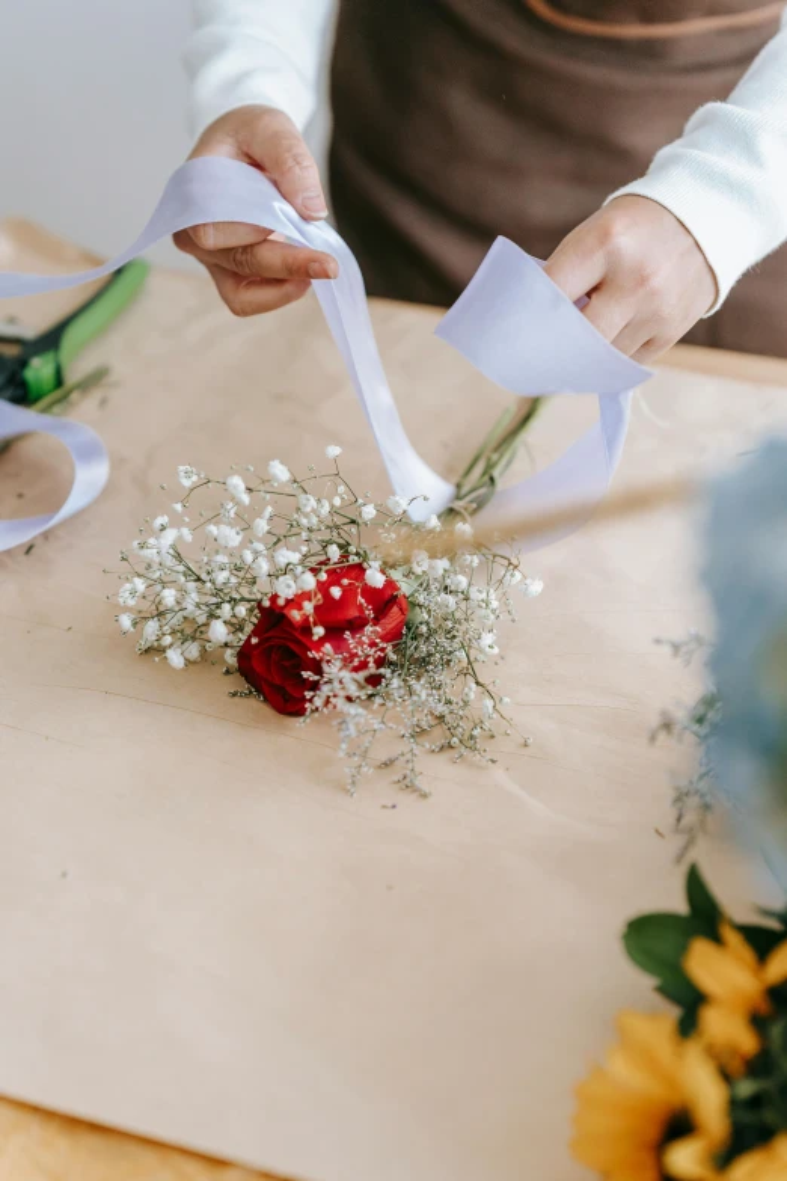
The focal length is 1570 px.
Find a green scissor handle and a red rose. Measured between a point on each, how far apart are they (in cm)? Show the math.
Green scissor handle: at (83, 331), depth: about 81.0 cm
Red rose: at (299, 644), depth: about 56.4 cm
Offset across the image: about 19.8 cm
Depth offset = 81.0 - 56.4 = 24.6 cm
Total distance = sqrt(offset across the image^2 + depth offset^2) = sqrt(19.8^2 + 24.6^2) = 31.6 cm
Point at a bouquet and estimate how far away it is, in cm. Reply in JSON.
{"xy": [336, 604], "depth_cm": 56.7}
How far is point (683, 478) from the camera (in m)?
0.714
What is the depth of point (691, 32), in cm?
77.2
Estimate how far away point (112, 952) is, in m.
0.534
